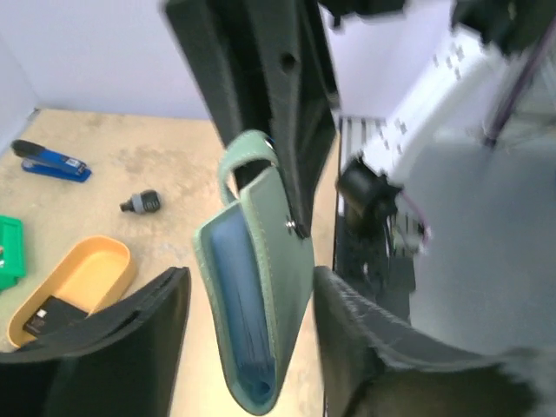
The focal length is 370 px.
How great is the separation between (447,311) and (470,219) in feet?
0.621

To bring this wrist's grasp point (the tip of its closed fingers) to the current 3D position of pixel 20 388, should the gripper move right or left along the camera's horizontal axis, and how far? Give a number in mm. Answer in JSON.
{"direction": "left", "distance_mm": 21}

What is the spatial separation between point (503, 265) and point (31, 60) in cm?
102.6

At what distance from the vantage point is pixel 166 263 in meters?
0.601

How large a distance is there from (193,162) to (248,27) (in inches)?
23.48

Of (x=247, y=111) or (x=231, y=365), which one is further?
(x=247, y=111)

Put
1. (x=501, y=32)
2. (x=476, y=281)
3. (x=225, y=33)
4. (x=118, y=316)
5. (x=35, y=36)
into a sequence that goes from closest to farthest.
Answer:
(x=118, y=316) → (x=225, y=33) → (x=501, y=32) → (x=476, y=281) → (x=35, y=36)

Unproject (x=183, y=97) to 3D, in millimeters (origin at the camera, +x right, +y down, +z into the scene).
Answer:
(-211, -247, 829)

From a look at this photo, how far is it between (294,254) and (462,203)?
0.603 meters

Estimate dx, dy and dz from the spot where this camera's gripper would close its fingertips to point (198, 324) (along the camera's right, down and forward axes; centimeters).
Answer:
(-10.4, 14.2, 38.9)

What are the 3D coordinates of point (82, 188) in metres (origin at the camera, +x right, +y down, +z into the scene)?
(-0.378, -0.038, 0.708)

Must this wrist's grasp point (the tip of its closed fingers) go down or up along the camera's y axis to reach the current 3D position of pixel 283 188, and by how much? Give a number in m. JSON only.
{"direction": "up", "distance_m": 0.036}

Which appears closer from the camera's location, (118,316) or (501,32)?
(118,316)

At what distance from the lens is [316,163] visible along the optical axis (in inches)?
8.07

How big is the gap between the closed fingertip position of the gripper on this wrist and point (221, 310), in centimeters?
2.6

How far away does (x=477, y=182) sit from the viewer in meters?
0.705

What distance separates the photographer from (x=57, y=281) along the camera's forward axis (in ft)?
1.818

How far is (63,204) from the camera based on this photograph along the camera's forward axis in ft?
2.238

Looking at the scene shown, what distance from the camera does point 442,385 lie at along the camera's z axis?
0.044 m

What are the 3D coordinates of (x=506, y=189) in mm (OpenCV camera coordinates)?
(421, -34, 692)

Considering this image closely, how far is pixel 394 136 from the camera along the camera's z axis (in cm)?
49.1

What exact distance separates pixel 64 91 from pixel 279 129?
88.8cm

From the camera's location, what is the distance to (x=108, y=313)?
0.091 meters

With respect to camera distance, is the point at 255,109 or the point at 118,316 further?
the point at 255,109

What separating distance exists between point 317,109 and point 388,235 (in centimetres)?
44.4

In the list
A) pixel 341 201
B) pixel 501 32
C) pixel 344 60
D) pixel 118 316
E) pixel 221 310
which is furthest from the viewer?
pixel 344 60

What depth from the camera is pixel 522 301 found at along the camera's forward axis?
552 mm
